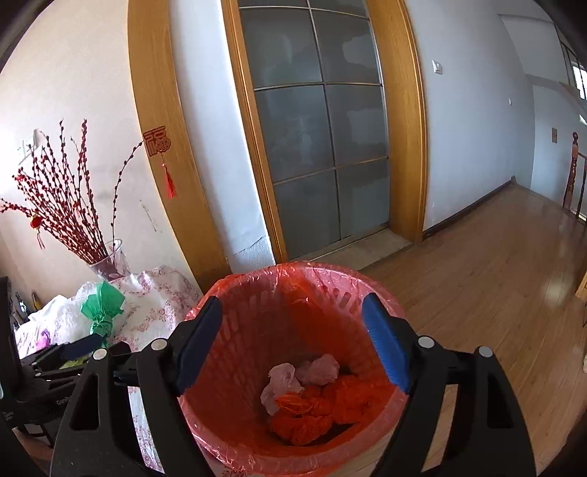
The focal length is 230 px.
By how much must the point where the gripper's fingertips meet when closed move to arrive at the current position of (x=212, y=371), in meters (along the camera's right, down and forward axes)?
(-0.110, 0.143, 0.125)

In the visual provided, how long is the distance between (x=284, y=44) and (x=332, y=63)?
11.61 inches

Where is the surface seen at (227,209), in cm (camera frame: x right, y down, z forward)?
(-25.0, -11.1, 83.8)

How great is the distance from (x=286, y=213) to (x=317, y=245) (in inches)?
12.94

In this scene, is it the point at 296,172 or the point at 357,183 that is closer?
the point at 296,172

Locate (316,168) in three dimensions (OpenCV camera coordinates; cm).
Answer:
(13.1, -39.5, 123.1)

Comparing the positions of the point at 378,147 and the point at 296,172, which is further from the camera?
the point at 378,147

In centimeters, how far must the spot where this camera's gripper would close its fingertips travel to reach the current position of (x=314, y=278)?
20.5

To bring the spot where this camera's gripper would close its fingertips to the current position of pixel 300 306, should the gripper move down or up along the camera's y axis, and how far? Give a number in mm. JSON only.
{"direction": "down", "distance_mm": 73}

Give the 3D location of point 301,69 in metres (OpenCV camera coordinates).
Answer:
(0.043, -0.883, 0.941)

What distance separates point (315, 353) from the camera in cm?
40.0

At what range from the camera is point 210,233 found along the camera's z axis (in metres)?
0.834

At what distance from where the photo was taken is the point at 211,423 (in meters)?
0.166

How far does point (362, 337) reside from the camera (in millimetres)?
311

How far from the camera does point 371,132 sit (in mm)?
1260

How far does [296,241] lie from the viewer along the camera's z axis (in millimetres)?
1397

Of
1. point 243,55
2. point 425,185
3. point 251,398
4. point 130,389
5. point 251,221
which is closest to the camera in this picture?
point 130,389

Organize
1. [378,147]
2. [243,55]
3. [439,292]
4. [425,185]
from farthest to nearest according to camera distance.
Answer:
[378,147], [425,185], [439,292], [243,55]

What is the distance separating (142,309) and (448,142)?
5.752ft

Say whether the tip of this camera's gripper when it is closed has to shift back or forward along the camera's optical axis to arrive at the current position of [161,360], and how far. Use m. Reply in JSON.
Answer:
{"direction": "back", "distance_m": 0.064}

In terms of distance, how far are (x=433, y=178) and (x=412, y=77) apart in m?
0.662

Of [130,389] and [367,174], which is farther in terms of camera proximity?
[367,174]

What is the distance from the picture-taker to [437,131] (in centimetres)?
109.1

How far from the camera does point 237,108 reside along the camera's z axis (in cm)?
68.9

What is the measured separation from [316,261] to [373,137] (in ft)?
2.905

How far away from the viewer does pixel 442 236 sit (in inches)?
56.81

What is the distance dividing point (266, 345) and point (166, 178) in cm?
42.8
